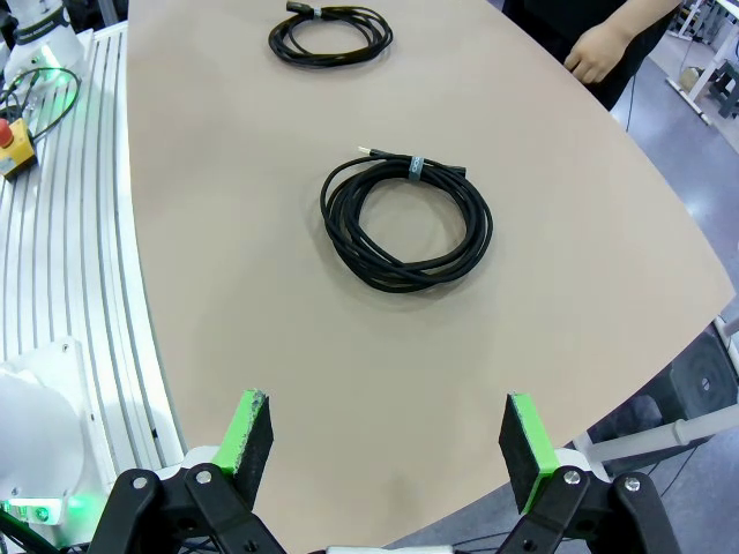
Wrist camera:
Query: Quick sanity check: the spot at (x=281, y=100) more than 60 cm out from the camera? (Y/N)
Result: N
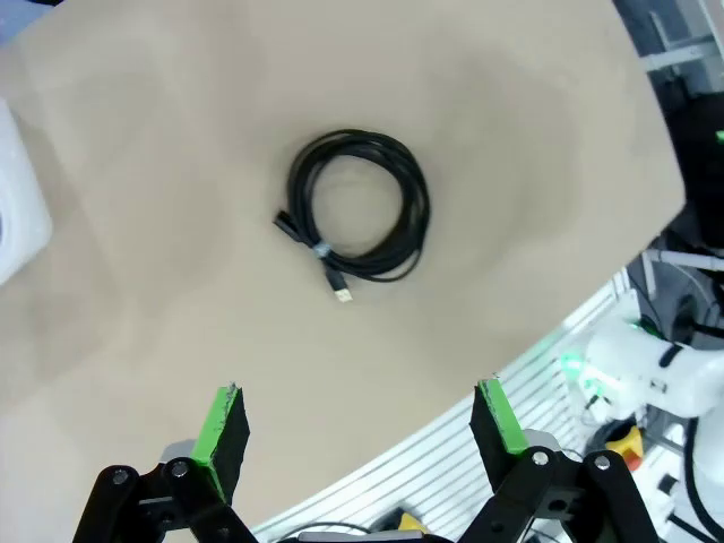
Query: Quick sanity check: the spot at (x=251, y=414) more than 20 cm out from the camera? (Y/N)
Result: Y
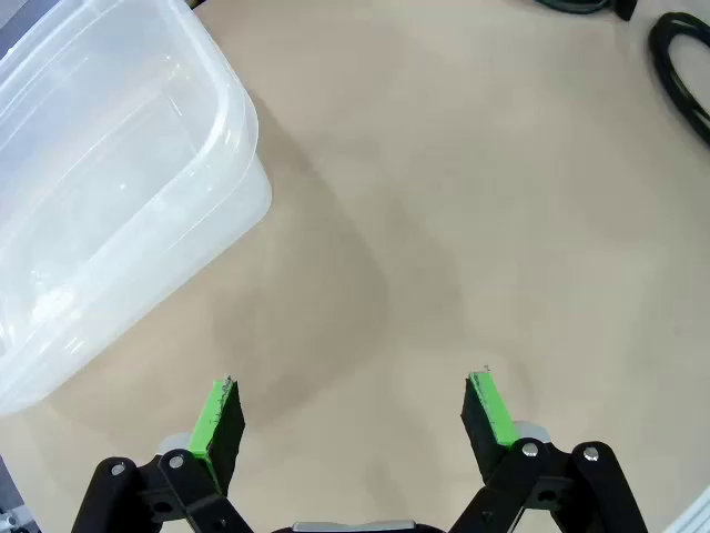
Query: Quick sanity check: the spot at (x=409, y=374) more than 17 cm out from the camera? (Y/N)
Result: Y
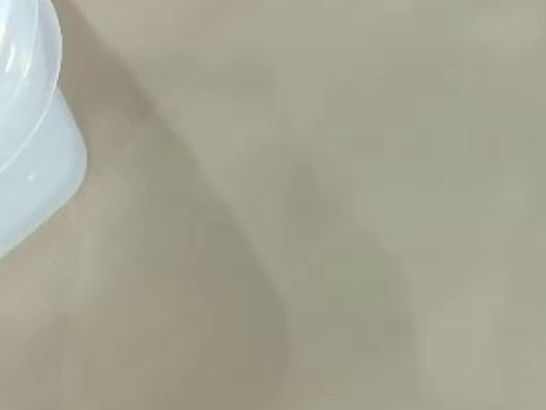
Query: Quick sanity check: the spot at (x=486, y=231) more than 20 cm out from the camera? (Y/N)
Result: Y
